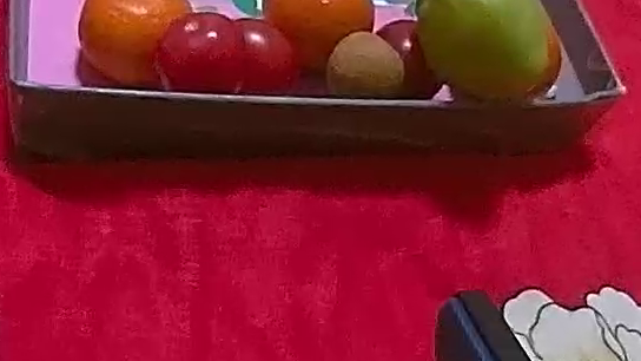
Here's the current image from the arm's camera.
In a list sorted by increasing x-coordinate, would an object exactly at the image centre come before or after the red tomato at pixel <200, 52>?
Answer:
after
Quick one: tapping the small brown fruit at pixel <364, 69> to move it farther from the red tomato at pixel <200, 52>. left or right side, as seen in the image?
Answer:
left
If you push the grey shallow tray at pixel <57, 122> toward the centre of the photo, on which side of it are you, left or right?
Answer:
left
